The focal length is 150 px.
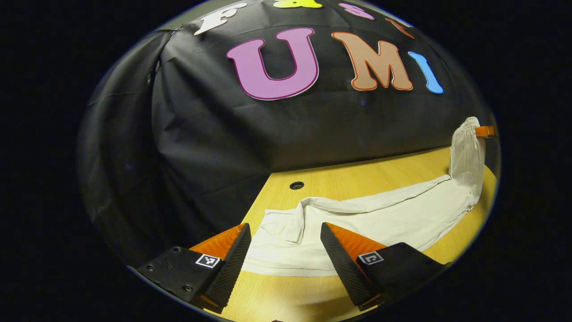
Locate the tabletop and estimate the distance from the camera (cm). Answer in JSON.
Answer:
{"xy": [296, 185], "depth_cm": 50.0}

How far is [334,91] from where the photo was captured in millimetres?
385

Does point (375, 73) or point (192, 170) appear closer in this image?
point (375, 73)

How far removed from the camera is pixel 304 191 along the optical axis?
454 millimetres

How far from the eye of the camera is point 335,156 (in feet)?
1.713

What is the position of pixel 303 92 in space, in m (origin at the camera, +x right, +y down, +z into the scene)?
(0.057, -0.258, 0.403)

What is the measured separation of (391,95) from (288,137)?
437 mm

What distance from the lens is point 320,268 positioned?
0.570ft

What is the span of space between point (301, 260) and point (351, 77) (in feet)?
1.857

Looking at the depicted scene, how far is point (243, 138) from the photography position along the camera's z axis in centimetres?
50.3

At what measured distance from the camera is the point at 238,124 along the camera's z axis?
0.472 meters

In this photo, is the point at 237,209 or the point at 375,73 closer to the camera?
the point at 375,73

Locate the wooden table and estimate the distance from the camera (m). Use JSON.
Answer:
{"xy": [357, 176], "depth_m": 0.454}

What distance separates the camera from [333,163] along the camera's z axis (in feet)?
1.774

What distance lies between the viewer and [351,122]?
438 mm

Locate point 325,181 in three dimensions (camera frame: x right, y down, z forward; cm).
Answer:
(13.6, 7.0, 48.0)

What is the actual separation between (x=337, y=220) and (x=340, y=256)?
221 millimetres

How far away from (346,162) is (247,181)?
417 millimetres

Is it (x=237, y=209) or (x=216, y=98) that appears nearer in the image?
(x=216, y=98)
